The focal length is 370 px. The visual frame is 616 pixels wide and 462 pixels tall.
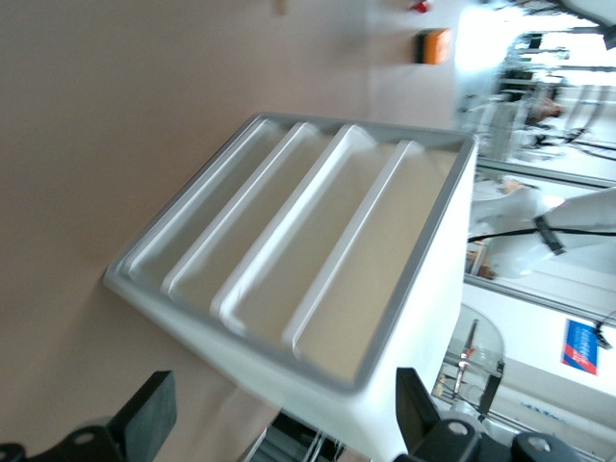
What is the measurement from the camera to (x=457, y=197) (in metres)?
0.34

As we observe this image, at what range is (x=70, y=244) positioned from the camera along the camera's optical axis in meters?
0.34

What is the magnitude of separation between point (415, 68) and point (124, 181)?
86.8 centimetres

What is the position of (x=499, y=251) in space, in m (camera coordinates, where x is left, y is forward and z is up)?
(-0.428, 0.844, -0.037)

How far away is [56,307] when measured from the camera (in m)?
0.34

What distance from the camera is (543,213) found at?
837 millimetres

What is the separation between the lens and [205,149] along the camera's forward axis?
0.45 metres

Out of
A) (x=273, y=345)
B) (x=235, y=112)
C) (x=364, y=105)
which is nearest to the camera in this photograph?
(x=273, y=345)

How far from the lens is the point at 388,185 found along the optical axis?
36.2 cm

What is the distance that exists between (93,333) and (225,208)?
0.615 feet

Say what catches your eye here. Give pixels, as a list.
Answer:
- drawer (386,250)

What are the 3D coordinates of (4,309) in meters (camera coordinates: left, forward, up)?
(0.254, 0.307, -0.062)

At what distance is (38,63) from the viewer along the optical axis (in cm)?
28.6

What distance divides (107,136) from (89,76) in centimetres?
5.1

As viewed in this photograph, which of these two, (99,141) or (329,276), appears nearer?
(329,276)

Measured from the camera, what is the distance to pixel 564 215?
0.80 metres

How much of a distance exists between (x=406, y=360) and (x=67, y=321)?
1.042ft

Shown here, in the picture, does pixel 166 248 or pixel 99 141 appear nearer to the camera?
pixel 99 141
